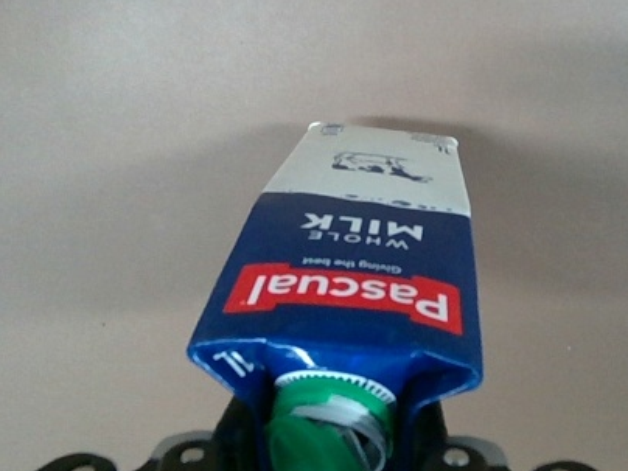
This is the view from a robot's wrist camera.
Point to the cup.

no cup in view

Locate the milk and estimate the distance from the camera (centimetres).

[348, 274], 15.5 cm

Please tell me whether the spot at [243, 139] or the spot at [38, 384] is farther from the camera.

the spot at [38, 384]

